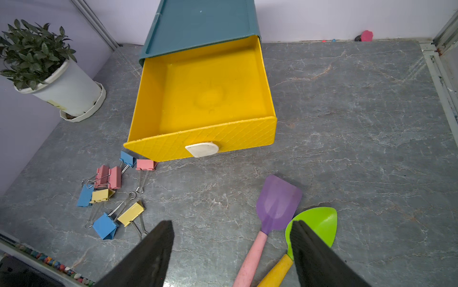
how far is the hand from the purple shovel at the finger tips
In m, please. 0.250m
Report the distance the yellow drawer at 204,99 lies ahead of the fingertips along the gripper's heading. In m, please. 0.206m
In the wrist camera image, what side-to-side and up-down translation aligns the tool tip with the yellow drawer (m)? Left 0.045m, up 0.024m
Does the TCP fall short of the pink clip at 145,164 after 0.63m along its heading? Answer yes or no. No
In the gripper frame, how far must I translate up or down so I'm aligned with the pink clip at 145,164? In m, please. Down 0.146m
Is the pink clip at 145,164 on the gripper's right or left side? Left
